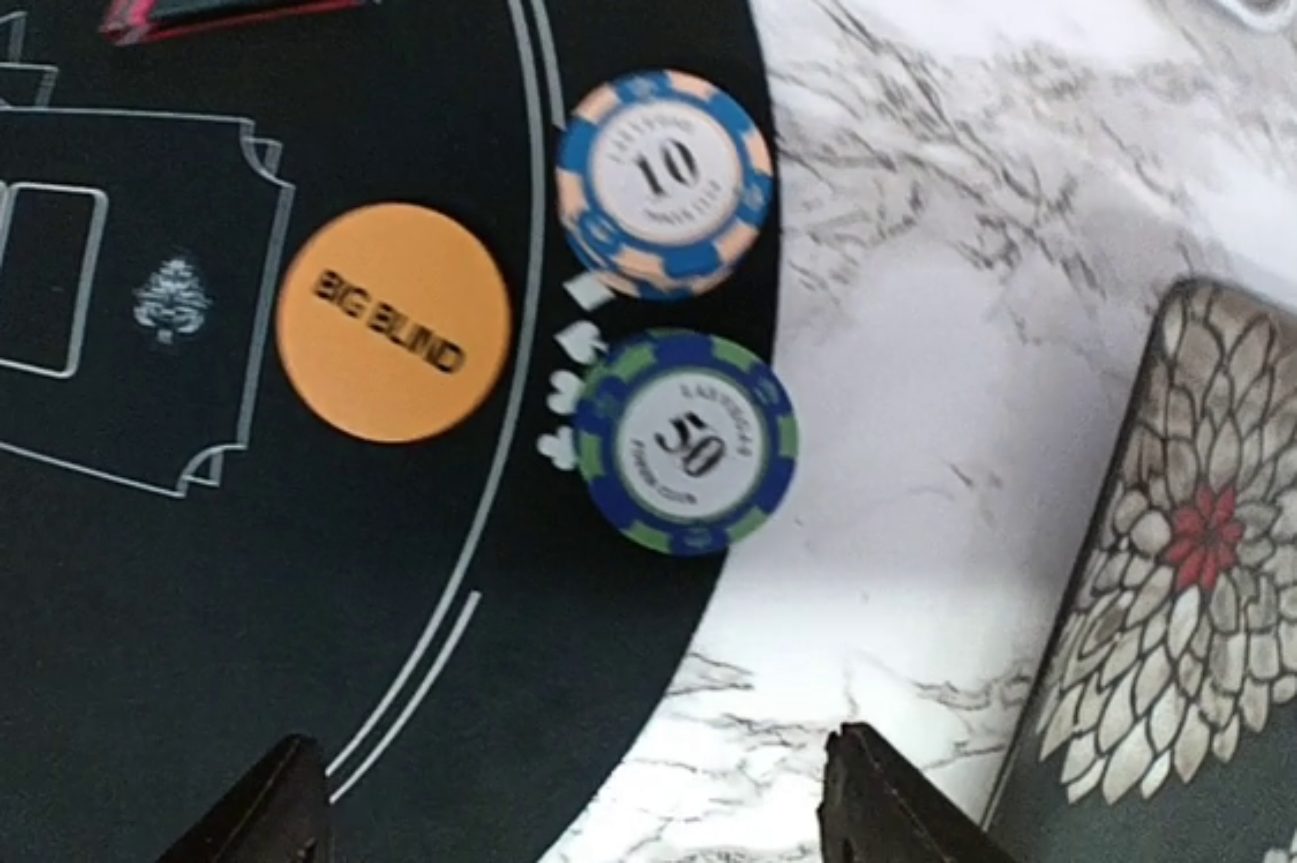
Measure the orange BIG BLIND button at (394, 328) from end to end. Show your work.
True size: about 4.9 cm
Endpoints: (394, 204), (394, 441)
Size in pixels = 441 - 204 = 237 px
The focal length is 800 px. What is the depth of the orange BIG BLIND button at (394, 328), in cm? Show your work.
Depth = focal length * true size / size in pixels = 800 * 4.9 / 237 = 16.5 cm
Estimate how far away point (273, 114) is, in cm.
16.5
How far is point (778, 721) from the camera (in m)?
0.162
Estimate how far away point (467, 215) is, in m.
0.163
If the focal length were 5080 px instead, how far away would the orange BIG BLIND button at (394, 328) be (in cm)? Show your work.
Depth = focal length * true size / size in pixels = 5080 * 4.9 / 237 = 105.0 cm
